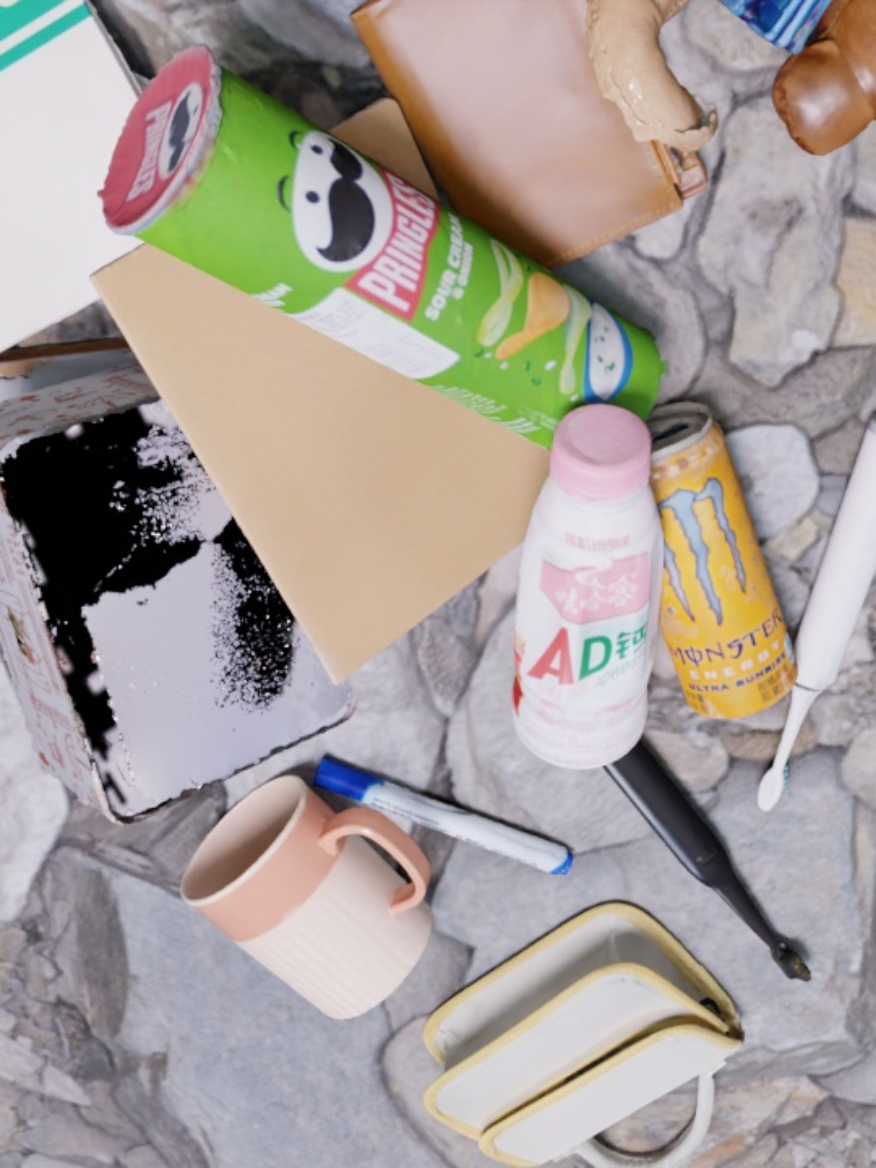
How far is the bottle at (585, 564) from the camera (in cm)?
67.0
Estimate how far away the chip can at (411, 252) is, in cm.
59.1
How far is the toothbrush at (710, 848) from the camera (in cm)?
80.0
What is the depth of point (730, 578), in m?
0.675
